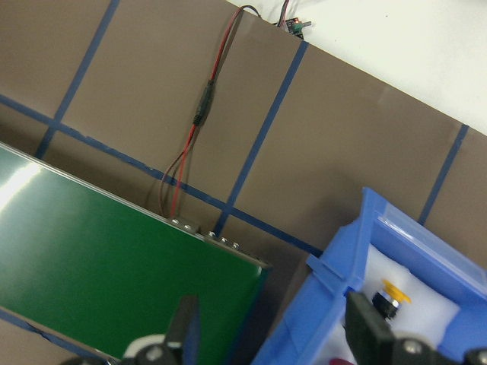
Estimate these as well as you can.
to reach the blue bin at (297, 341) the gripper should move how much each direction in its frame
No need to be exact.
Go 0.04 m to the right, 0.12 m down and 0.19 m forward.
